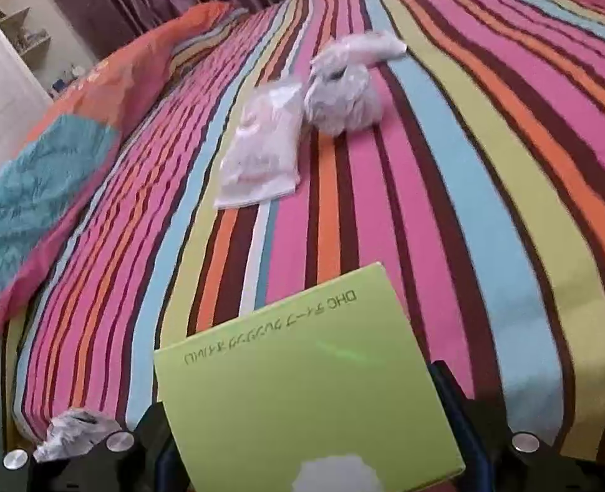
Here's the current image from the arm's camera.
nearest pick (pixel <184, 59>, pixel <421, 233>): pixel <421, 233>
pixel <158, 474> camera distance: 6.6 centimeters
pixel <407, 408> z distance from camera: 6.6 centimeters
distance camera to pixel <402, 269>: 22.0 centimeters
